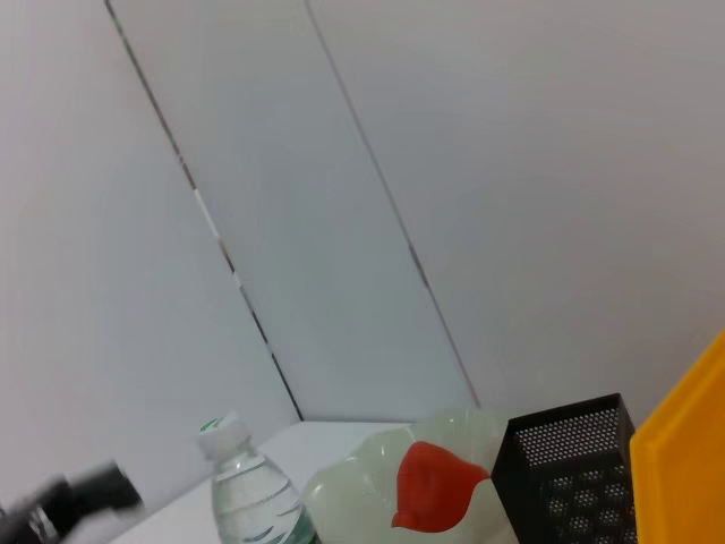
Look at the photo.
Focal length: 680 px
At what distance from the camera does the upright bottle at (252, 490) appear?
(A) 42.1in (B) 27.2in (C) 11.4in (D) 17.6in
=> D
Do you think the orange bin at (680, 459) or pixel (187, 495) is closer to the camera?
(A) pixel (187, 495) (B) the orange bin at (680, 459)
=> B
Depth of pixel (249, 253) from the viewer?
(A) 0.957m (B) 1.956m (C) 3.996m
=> A
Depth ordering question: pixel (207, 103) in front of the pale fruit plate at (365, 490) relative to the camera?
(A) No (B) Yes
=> A
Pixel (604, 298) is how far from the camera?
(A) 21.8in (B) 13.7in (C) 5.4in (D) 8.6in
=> A
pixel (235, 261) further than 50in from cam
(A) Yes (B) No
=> B
